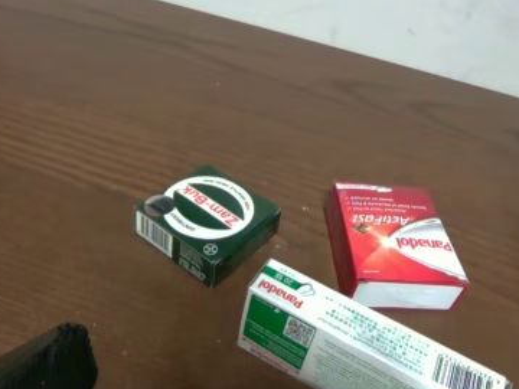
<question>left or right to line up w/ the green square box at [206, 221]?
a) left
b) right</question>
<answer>a) left</answer>
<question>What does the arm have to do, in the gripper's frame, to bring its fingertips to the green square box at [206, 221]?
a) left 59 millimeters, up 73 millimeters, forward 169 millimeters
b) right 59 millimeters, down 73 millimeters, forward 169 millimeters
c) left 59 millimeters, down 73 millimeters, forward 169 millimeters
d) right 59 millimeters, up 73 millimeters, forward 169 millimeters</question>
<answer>c) left 59 millimeters, down 73 millimeters, forward 169 millimeters</answer>
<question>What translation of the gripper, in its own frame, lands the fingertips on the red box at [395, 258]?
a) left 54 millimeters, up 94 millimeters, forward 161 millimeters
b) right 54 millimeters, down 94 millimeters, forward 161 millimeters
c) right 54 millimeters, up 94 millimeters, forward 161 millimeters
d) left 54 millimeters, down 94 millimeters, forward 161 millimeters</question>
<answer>b) right 54 millimeters, down 94 millimeters, forward 161 millimeters</answer>
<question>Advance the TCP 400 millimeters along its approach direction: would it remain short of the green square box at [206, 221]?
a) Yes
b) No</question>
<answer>b) No</answer>
